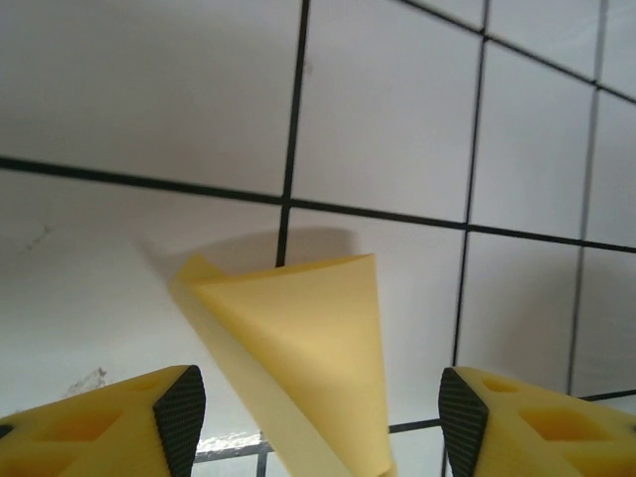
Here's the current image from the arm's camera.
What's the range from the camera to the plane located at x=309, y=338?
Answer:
15.2 centimetres
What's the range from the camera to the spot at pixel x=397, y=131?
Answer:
18.1 centimetres
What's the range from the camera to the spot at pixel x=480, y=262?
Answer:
20.7 centimetres
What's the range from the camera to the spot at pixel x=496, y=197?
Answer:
21.1 centimetres
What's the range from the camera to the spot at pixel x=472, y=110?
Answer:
20.1 centimetres
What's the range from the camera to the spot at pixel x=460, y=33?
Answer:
19.6 centimetres
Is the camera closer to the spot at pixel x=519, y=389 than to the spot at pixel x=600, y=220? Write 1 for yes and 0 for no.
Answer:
1
